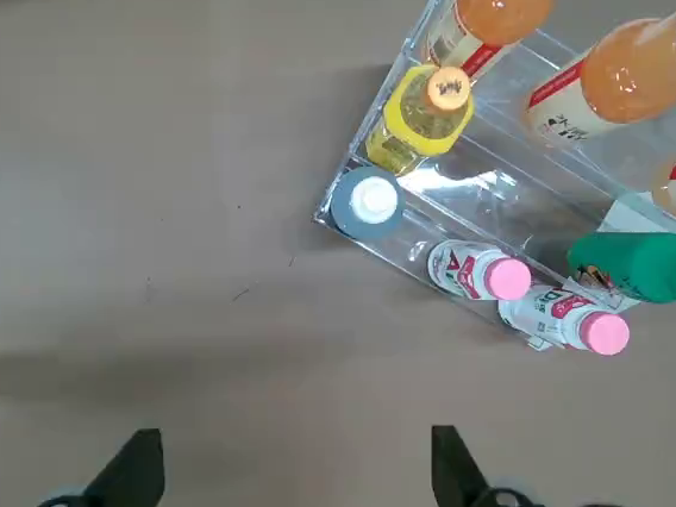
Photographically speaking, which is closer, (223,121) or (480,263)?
(480,263)

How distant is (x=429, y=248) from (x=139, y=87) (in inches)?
17.01

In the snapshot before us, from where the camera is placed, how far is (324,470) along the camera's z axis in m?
0.627

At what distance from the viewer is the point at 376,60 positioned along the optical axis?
0.604 m

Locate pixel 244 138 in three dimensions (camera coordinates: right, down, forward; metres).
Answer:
(-0.122, -0.150, 0.603)

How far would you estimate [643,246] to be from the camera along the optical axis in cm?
41.5

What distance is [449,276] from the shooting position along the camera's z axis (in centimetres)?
52.4

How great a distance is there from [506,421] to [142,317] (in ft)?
1.701

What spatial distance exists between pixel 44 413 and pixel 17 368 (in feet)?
0.236

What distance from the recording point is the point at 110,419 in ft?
2.009

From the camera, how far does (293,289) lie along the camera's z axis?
0.615 meters

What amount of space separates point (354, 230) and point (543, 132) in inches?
7.16

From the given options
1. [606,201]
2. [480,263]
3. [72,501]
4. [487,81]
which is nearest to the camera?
[72,501]

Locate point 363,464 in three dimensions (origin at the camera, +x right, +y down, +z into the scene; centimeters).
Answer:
(3.5, 29.3, 62.9)

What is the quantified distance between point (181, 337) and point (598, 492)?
620 mm

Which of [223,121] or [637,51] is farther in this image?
[223,121]

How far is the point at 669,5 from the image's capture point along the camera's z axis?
2.007ft

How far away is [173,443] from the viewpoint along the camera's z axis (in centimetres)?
61.7

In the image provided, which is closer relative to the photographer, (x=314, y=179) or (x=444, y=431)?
(x=444, y=431)

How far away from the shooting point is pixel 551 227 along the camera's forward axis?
574 mm

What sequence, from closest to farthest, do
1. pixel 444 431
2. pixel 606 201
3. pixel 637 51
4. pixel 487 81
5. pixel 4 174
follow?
pixel 444 431, pixel 637 51, pixel 487 81, pixel 606 201, pixel 4 174

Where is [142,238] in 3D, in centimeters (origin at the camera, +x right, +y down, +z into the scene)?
(-25.9, -2.0, 60.4)

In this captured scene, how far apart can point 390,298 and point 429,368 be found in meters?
0.111
